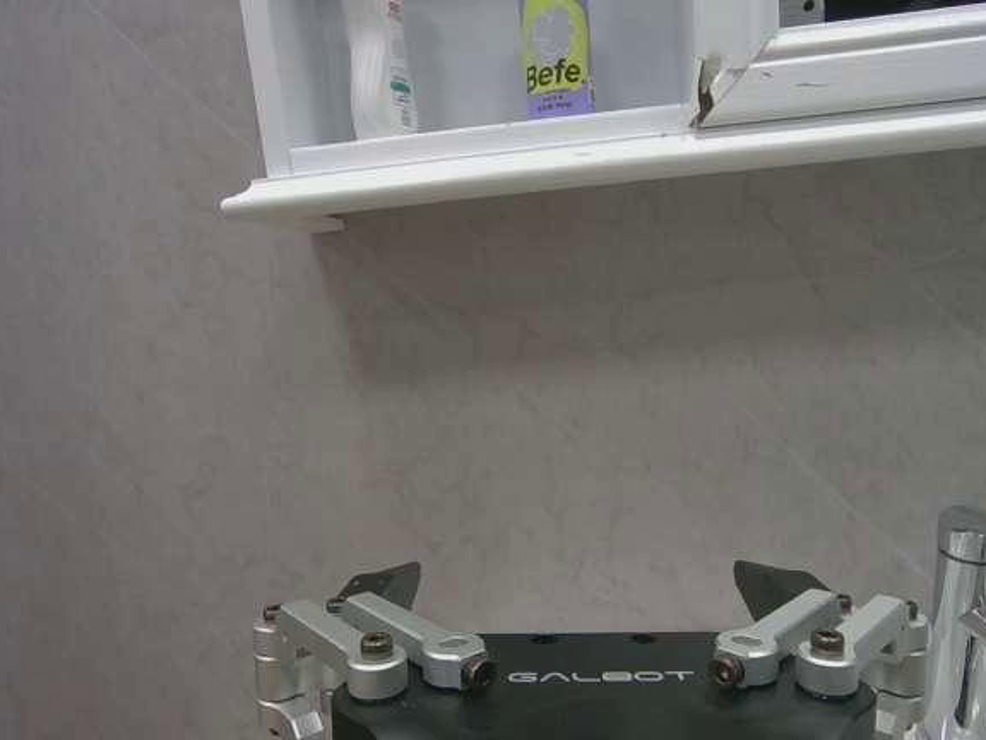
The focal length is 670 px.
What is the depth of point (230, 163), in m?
0.517
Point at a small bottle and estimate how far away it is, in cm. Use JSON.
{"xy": [553, 24], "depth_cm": 40.8}
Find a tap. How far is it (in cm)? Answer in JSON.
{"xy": [976, 540], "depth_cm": 43.4}
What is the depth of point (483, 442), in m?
0.548
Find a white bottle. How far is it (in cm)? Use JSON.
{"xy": [382, 95], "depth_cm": 43.0}
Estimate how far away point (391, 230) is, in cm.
51.9
